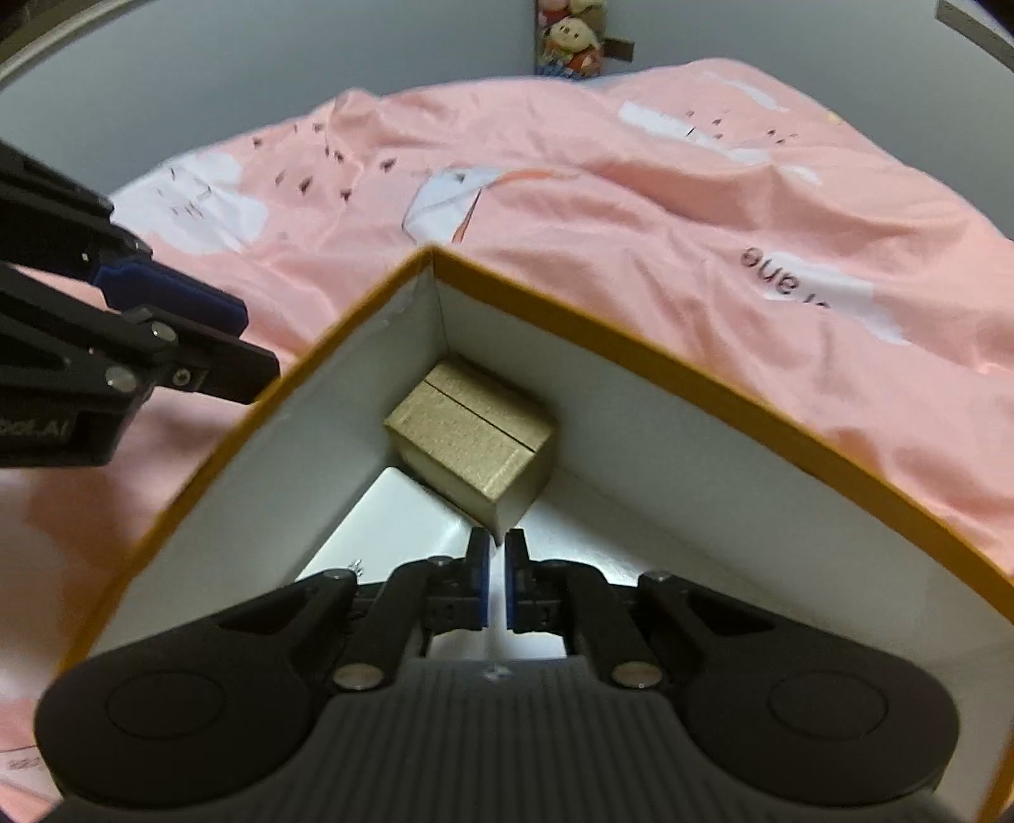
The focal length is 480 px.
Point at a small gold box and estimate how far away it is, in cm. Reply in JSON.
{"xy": [466, 432], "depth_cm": 18.5}
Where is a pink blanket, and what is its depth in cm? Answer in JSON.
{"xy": [698, 207], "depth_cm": 32.1}
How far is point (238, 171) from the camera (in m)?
0.33
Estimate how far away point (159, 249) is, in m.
0.21
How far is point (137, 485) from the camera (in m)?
0.15
